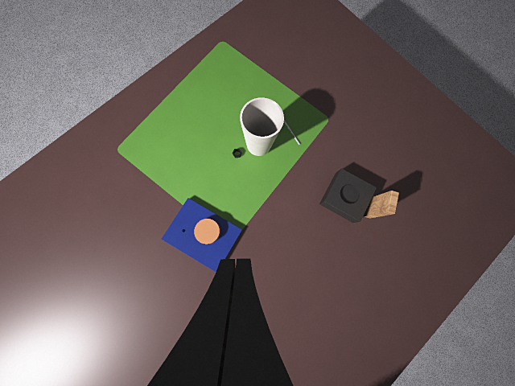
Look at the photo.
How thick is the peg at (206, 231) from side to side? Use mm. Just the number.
44
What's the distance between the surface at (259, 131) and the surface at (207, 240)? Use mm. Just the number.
229
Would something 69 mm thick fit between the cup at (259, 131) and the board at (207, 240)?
yes
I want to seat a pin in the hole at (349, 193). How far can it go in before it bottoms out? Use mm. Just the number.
7
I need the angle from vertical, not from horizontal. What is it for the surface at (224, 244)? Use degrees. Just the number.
90
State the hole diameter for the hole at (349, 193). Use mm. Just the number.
36
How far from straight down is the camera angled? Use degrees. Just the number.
11
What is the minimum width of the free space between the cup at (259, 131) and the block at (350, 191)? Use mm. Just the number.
132
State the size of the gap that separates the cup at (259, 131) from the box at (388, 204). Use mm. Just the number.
205
